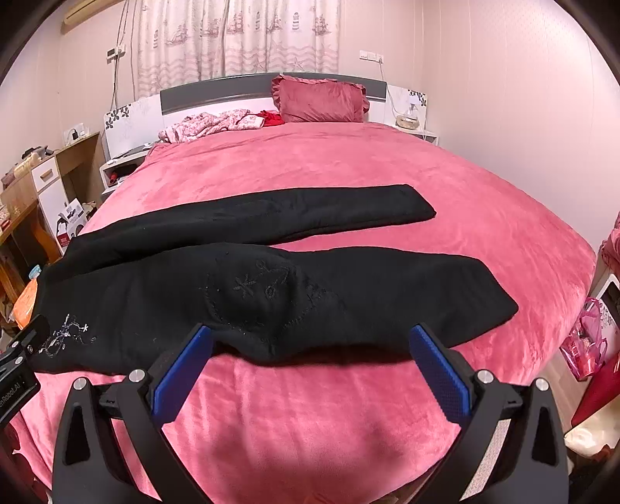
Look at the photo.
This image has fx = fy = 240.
Input: How far are the spot at x=187, y=239 and the spot at x=280, y=201 from each other? Measure in inches. Just the number.
Output: 7.7
Input: Estimate depth: the spot at x=268, y=102. Measure in inches. Just the number.
Output: 62.4
Input: The spot at x=145, y=346 or the spot at x=187, y=239: which one is nearer the camera?
Output: spot at x=145, y=346
Input: Determine the distance from the spot at x=202, y=81 to the spot at x=309, y=411. Measure in inches. Just the number.
Output: 82.0
Input: Can you tell how far the spot at x=202, y=81 is from the camera? Measure in inches. Just the number.
Output: 51.9
Input: camera to the spot at x=280, y=201 distance pls
Measure in inches. Just the number.
Output: 17.9
Input: distance from camera to the spot at x=309, y=411? Measure in inches. Just the number.
Output: 7.9
